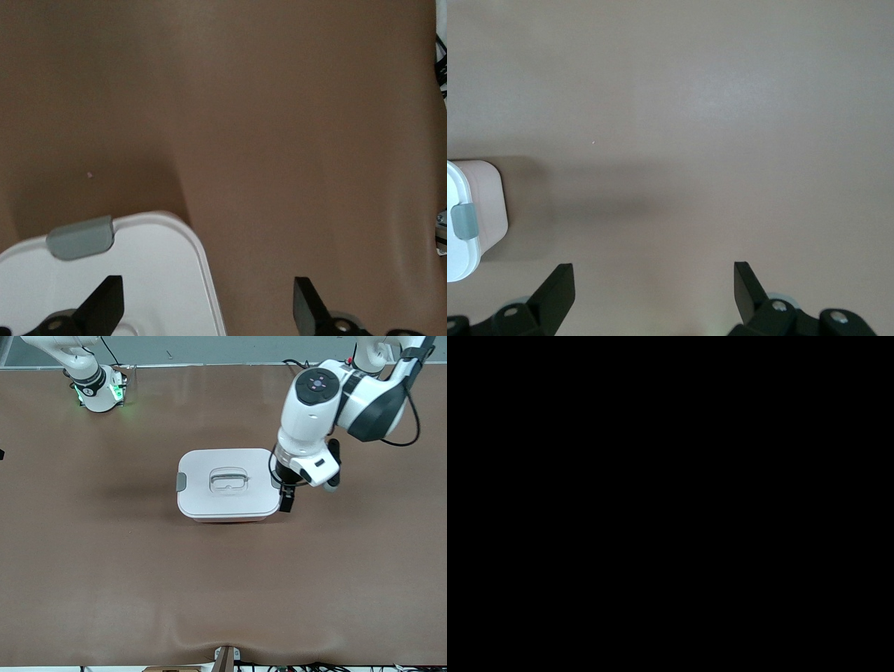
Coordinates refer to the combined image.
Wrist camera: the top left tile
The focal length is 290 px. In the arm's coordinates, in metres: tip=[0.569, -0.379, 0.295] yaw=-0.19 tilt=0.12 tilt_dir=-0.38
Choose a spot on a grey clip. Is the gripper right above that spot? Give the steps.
Grey clip: at (80, 237)
Spot straight below the gripper: (197, 202)
Offset right in the image ≈ -0.120 m
Offset up in the image ≈ -0.003 m
Image right, in the arm's axes = (cos(yaw), sin(yaw)) = (cos(-0.19), sin(-0.19)) = (0.982, -0.189)
Image up, in the arm's axes = (-sin(yaw), cos(yaw)) = (0.189, 0.982)
Move = offset right × image right + offset up × image up = -0.120 × (0.982, -0.189) + (-0.003) × (0.189, 0.982) = (-0.118, 0.020) m
Goal = tip + move = (0.569, -0.379) + (-0.118, 0.020) = (0.451, -0.359) m
Distance to move = √((-0.118)² + 0.020²) = 0.120 m
Lined up (within 0.02 m)? 0.120 ≥ 0.02, so no
